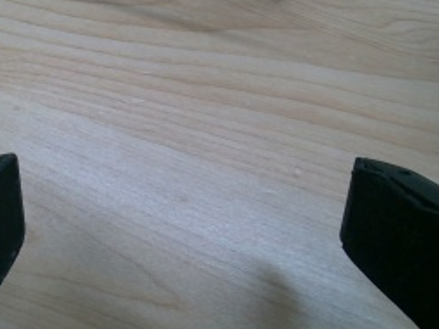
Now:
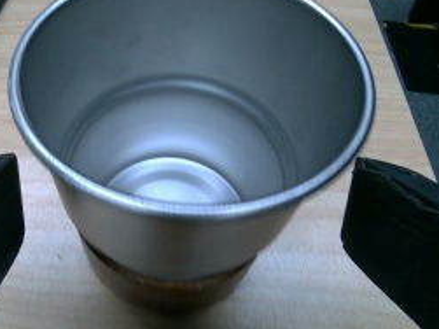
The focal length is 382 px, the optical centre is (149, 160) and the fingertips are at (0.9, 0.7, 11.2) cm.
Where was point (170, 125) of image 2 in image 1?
out of view
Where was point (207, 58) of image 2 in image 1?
out of view
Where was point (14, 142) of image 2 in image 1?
[360, 58]
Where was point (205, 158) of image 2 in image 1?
out of view
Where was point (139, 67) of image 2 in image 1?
out of view
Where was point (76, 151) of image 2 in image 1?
out of view
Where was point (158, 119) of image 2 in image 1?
out of view
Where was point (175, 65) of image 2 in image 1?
out of view
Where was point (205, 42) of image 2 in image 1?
out of view
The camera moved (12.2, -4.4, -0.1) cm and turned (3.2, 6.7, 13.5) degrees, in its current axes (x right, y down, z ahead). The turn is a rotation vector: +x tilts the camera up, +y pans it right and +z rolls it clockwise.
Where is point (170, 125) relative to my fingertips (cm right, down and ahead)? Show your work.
In image 1: out of view, so can't triangulate
Depth by eye ≈ 13.7 cm
Right of the camera = (x − centre x) × depth / focal length = (170 − 149) × 13.7 / 382 = 0.8 cm
Down from the camera = (y − centre y) × depth / focal length = (125 − 160) × 13.7 / 382 = -1.3 cm
From the fingertips = (right, down, depth) − fingertips = (0.8, -1.3, 13.7) − (0.9, 0.7, 11.2) = (-0.1, -2.0, 2.5) cm
Between the fingers? no
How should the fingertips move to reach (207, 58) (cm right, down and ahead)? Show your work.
In image 1: out of view, so can't triangulate
Depth by eye ≈ 12.1 cm
Right of the camera = (x − centre x) × depth / focal length = (207 − 149) × 12.1 / 382 = 1.8 cm
Down from the camera = (y − centre y) × depth / focal length = (58 − 160) × 12.1 / 382 = -3.2 cm
From the fingertips = (right, down, depth) − fingertips = (1.8, -3.2, 12.1) − (0.9, 0.7, 11.2) = (0.9, -3.9, 0.9) cm
Between the fingers? no
